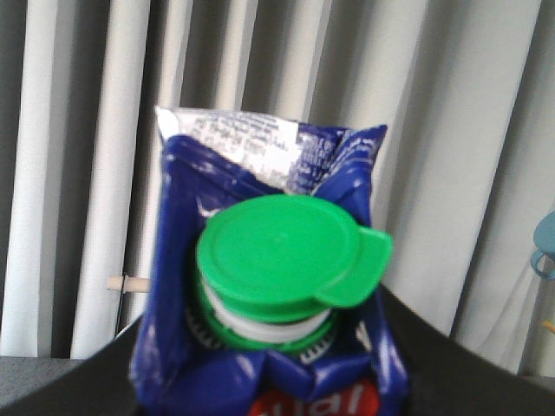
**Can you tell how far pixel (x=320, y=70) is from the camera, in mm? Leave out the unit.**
564

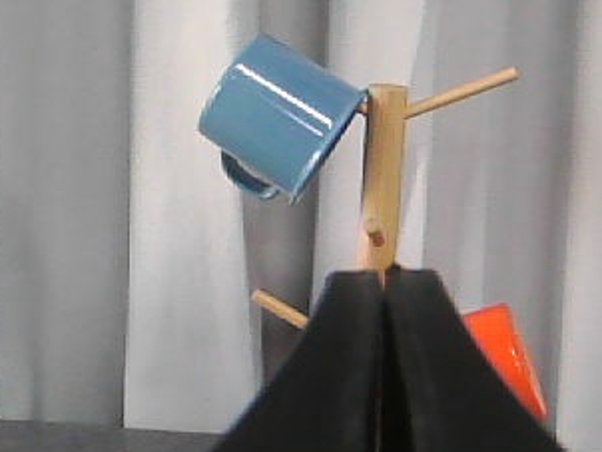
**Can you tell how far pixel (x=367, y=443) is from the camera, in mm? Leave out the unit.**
81

